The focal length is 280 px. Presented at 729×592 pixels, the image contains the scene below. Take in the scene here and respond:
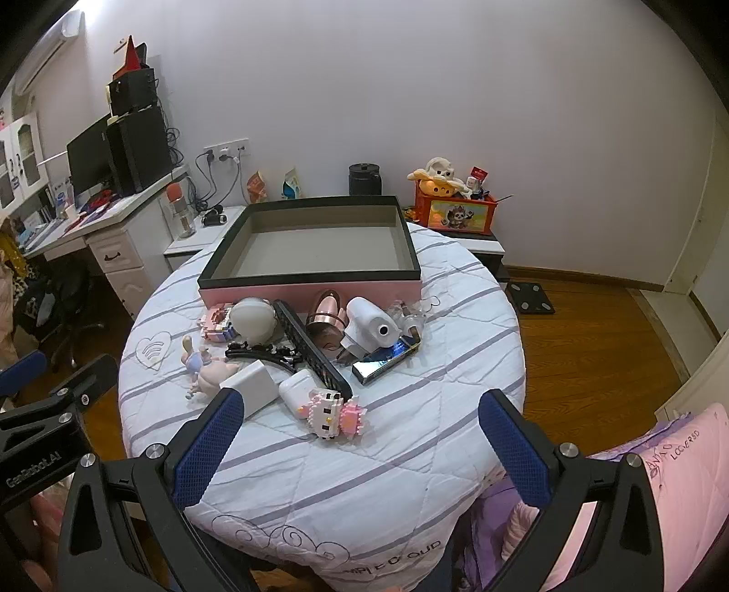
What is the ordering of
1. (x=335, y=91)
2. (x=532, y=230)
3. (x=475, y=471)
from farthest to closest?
(x=532, y=230) → (x=335, y=91) → (x=475, y=471)

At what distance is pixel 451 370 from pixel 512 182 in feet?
4.338

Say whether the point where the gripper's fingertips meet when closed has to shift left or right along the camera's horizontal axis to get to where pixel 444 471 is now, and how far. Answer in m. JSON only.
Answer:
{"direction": "right", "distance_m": 0.074}

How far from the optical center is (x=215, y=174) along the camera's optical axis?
1.151 m

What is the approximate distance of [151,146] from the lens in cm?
84.0

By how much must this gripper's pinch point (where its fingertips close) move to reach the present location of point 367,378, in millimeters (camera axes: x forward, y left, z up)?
(147, -7, -30)

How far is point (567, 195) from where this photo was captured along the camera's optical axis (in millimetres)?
1155

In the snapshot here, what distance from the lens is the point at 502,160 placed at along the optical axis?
109.1cm

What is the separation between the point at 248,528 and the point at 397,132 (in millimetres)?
1340

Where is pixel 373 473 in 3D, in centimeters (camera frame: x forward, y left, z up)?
(21.3, -1.2, -13.8)

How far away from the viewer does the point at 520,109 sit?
0.889m

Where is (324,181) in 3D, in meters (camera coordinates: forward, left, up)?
(1.220, 0.163, 0.619)

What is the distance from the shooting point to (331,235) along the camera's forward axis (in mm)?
488

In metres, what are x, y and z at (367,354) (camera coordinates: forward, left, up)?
(0.294, -0.008, -0.044)

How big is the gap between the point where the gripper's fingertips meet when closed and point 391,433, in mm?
137

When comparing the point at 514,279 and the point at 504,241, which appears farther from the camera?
the point at 514,279

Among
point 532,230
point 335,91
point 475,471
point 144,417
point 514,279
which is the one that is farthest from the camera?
point 514,279

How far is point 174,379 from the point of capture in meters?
0.278

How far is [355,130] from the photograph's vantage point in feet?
3.448

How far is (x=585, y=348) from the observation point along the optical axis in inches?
45.67

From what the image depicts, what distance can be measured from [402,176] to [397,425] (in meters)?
1.220

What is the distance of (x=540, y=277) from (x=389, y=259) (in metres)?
1.608

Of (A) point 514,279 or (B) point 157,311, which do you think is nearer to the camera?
(B) point 157,311

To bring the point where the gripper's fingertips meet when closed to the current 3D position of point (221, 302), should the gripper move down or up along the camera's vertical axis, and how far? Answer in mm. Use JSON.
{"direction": "up", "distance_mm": 50}

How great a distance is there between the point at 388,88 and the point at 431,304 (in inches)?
42.73

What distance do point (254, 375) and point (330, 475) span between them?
0.115 meters

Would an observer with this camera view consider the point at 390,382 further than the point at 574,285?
No
